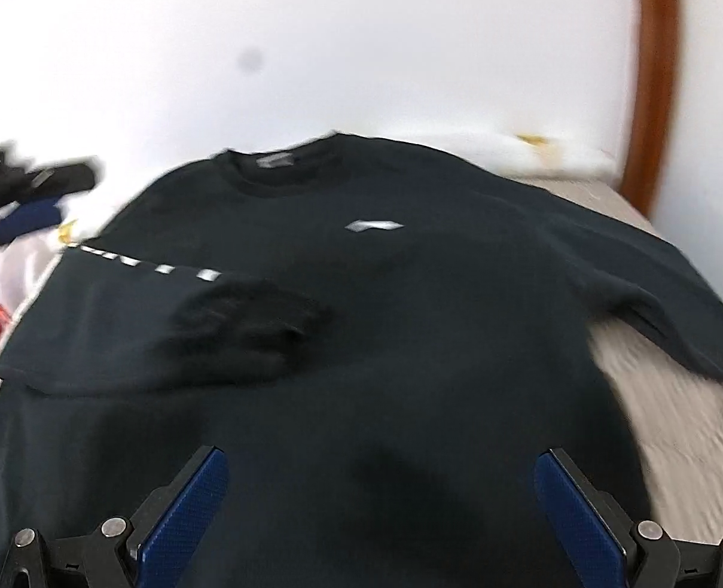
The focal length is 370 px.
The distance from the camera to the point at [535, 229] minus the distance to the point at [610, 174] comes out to -15.3cm.
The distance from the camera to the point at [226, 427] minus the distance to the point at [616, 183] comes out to -29.5cm.
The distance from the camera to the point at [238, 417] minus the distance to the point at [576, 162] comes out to -24.7cm.
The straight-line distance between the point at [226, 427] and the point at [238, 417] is 0.9cm.
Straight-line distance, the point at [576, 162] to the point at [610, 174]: 8.3cm.
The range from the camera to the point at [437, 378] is 20.1cm.
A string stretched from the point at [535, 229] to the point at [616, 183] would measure 32.9cm.
